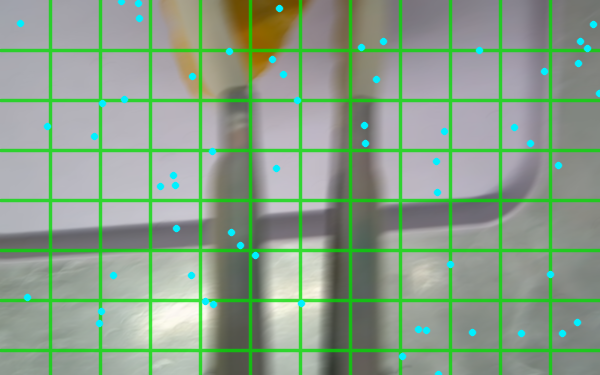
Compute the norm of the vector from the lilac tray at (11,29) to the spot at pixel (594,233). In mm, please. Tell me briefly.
roughly 311mm
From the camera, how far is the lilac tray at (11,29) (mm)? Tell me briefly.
It's about 176mm away.
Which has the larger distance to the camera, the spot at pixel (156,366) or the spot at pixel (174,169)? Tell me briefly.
Looks like the spot at pixel (156,366).
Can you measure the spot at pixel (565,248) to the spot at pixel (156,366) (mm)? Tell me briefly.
Roughly 238mm.
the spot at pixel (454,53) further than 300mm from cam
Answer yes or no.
No.
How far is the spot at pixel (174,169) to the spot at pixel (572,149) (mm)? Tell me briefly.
Looks like 202mm.
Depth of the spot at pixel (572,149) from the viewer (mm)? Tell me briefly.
190mm from the camera.
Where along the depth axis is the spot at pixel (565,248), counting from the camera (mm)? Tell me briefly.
The depth is 204mm.
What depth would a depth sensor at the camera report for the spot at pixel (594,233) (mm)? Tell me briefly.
Around 202mm.
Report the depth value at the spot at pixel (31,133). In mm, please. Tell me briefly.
I'd estimate 189mm.
